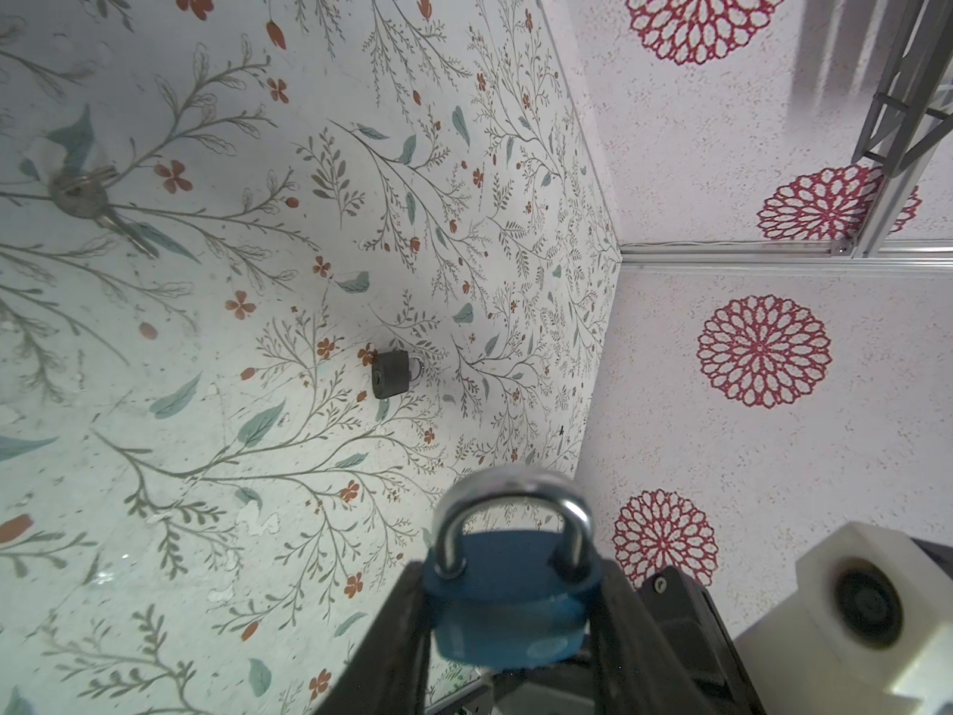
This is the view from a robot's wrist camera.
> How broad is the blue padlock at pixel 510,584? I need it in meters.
0.035 m
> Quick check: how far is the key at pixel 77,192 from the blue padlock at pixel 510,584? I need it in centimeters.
22.3 cm
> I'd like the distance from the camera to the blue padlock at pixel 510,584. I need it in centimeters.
8.0 cm
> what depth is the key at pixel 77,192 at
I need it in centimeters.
16.3 cm
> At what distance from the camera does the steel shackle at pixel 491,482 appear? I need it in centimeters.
7.3 cm
